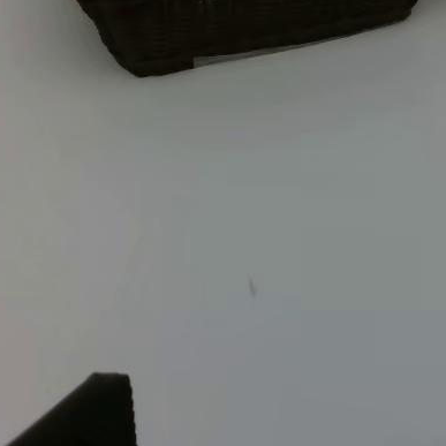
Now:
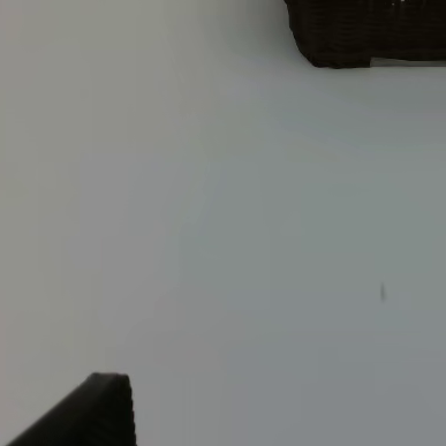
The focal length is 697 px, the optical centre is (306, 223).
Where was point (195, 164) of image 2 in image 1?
[32, 202]
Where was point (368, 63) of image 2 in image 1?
[191, 64]
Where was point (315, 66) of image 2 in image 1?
[138, 76]
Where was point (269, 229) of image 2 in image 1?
[124, 251]
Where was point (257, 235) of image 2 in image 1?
[113, 260]
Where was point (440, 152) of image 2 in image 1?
[281, 138]
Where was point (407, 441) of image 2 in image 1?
[303, 425]
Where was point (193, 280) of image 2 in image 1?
[54, 322]
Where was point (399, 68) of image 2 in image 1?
[224, 63]
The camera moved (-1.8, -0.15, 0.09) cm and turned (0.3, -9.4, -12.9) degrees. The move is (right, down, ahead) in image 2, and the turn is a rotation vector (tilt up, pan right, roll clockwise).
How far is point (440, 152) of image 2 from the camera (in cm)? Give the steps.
Same point in image 1: (281, 138)
Lens distortion: small
With the camera's turn undone = (281, 138) rotated by (-0.3, 9.4, 12.9) degrees = (414, 150)
Shift in x = 414 - 440 = -26 px
Pixels from centre = 414 - 306 = 108 px
Depth = (focal length * move right - pixels from centre * move ahead) / shift = (697 * (-1.8) - 108 * 0.09) / (-26) = (-1254.6 - 9.72) / (-26) = -1264.32 / (-26) = 48.6 cm
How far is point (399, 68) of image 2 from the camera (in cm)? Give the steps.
Same point in image 1: (224, 63)
Lens distortion: small
With the camera's turn undone = (224, 63) rotated by (-0.3, 9.4, 12.9) degrees = (375, 66)
Shift in x = 375 - 399 = -24 px
Pixels from centre = 375 - 306 = 69 px
Depth = (focal length * move right - pixels from centre * move ahead) / shift = (697 * (-1.8) - 69 * 0.09) / (-24) = (-1254.6 - 6.21) / (-24) = -1260.81 / (-24) = 52.5 cm
